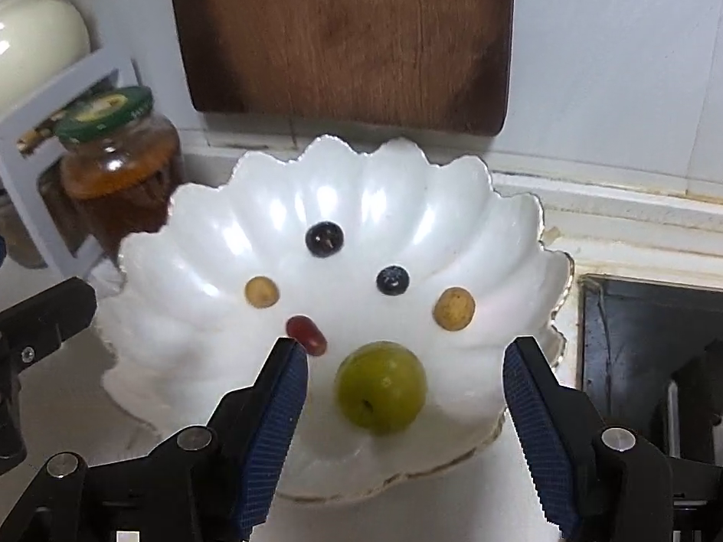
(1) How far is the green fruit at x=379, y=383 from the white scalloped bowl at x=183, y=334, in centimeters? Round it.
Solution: Around 15cm, point to point.
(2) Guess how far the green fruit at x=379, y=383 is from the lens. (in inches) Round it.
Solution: About 9in from the camera.
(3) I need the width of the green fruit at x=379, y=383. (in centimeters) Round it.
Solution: I'd put it at 5cm.
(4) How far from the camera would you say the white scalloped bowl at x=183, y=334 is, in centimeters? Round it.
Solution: The depth is 29cm.
